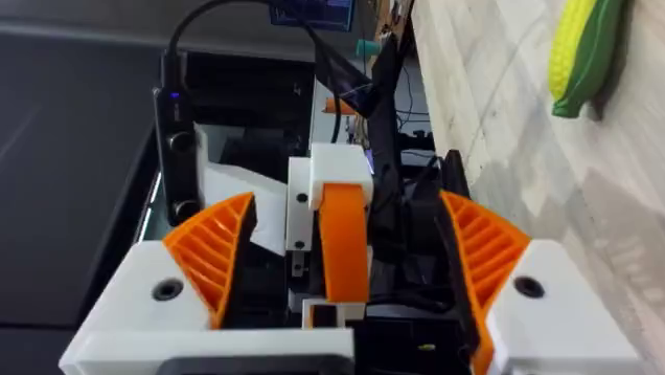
[INFO] the spot at pixel [464, 152] depth estimate (m): 0.45
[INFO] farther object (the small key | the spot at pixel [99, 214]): not found
[INFO] toy corn cob pixel: [585, 51]
